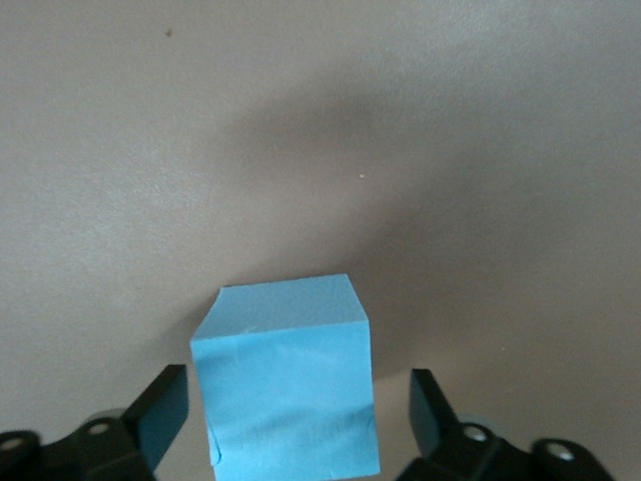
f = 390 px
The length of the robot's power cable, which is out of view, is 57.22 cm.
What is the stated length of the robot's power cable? The power cable is 57.22 cm long.
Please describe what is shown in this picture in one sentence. A light blue, box-shaped object rests on a plain greyish surface between two black gripper fingers.
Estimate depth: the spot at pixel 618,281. 199 mm.
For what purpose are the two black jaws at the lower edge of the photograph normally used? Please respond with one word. Gripping
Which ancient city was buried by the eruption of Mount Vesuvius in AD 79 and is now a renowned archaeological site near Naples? Pompeii
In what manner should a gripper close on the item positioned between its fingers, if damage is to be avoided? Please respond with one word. Gently
